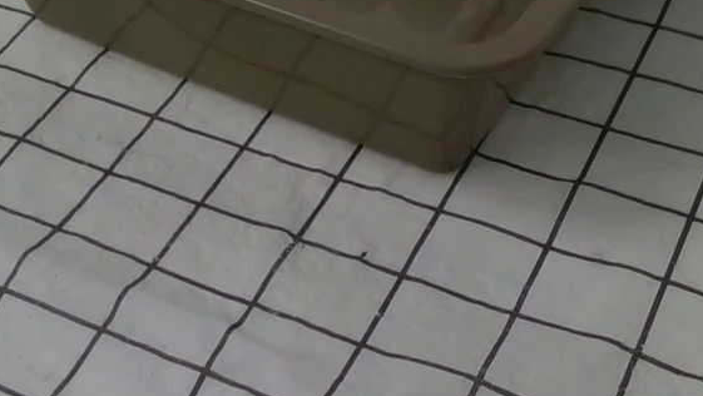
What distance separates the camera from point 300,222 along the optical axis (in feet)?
1.633

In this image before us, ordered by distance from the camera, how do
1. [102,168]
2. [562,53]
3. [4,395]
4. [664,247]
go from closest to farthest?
[4,395] → [664,247] → [102,168] → [562,53]

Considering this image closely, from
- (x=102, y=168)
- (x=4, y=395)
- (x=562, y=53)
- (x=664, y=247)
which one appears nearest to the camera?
(x=4, y=395)

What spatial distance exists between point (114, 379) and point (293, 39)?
0.523ft

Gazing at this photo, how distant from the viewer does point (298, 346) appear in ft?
1.473

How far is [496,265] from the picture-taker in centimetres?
47.8

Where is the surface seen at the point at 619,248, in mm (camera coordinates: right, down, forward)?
(112, 22, 484)

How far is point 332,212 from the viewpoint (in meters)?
0.501

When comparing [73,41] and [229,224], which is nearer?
[229,224]

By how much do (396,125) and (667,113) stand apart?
0.443 ft

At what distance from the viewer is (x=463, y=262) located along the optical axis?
47.9cm

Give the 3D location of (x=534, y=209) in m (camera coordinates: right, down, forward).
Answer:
(0.079, 0.005, 0.501)

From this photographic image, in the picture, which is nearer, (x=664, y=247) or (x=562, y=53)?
(x=664, y=247)

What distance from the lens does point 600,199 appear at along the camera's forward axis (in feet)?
1.653

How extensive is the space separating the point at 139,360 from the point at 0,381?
0.181 feet

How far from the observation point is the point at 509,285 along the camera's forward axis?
0.471 meters

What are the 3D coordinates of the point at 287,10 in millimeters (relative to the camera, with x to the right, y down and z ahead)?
(-25, -74, 453)

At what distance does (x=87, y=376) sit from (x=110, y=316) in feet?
0.104

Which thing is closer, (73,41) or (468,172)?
(468,172)

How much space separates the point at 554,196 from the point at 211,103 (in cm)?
17.0

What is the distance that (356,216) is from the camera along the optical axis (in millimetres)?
500

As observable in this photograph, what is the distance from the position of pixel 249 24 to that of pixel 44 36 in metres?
0.153

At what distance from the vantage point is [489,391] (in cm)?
43.2
